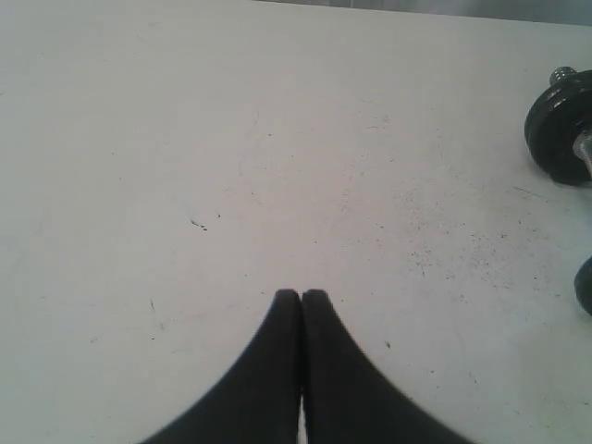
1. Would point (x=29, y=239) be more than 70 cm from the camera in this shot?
No
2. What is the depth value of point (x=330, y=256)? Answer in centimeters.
29.3
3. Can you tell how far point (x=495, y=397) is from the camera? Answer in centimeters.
23.1
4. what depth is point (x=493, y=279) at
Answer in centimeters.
28.9
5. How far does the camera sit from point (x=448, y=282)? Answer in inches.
11.2
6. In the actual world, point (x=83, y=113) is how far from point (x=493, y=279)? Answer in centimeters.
34.9
